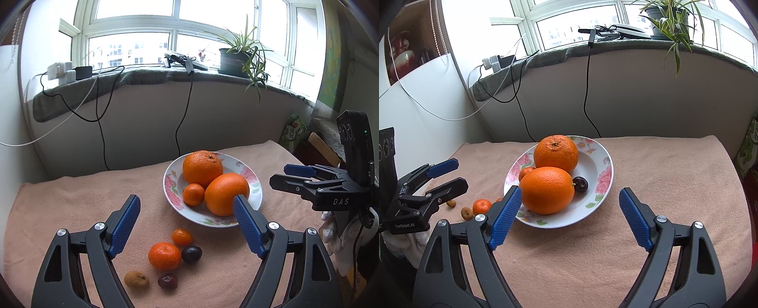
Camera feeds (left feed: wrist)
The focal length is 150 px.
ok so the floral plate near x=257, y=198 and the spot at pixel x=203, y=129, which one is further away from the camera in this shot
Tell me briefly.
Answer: It's the spot at pixel x=203, y=129.
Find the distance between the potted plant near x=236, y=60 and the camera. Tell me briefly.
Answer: Somewhere near 0.44 meters.
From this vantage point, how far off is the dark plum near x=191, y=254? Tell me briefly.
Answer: I'd estimate 0.15 meters.
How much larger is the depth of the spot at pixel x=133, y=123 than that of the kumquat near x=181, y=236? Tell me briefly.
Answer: The spot at pixel x=133, y=123 is 0.20 meters farther back.
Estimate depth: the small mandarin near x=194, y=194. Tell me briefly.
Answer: About 0.21 meters from the camera.
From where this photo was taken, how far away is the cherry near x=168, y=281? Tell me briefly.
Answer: Around 0.12 meters.
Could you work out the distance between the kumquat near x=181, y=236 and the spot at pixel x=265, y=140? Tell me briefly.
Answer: 0.71 meters or so.
